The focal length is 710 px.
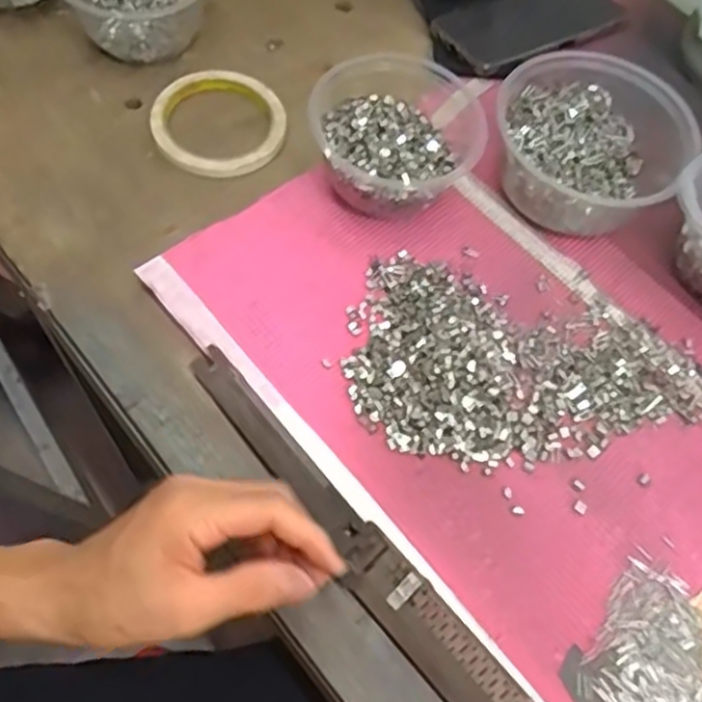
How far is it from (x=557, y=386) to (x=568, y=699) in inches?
6.94

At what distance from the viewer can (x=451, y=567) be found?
0.398 metres

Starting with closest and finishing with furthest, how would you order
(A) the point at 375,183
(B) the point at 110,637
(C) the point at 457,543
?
1. (B) the point at 110,637
2. (C) the point at 457,543
3. (A) the point at 375,183

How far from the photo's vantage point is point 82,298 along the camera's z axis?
455mm

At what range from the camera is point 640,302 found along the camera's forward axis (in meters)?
0.486

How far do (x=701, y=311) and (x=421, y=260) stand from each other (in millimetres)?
197

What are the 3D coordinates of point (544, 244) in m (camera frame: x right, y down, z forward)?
(0.137, -0.075, 0.498)

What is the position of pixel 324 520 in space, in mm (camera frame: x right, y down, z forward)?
(-14, 92, 385)

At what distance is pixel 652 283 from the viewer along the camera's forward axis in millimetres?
493

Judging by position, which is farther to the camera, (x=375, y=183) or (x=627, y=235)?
(x=627, y=235)

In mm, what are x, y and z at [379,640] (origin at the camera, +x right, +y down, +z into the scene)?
(15, 156, 385)

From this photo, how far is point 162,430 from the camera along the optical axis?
1.387 feet

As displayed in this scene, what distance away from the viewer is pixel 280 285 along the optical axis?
0.458 m

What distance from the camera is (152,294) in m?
0.452

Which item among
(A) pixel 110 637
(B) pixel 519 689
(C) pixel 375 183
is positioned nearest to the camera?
(A) pixel 110 637

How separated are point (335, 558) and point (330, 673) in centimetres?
7.7

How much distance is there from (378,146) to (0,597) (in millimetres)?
340

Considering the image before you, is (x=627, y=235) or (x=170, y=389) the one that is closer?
(x=170, y=389)

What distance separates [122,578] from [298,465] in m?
0.111

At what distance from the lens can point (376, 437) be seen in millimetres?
422

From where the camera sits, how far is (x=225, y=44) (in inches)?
22.07

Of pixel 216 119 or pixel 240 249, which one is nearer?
pixel 240 249

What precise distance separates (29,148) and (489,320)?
343 millimetres
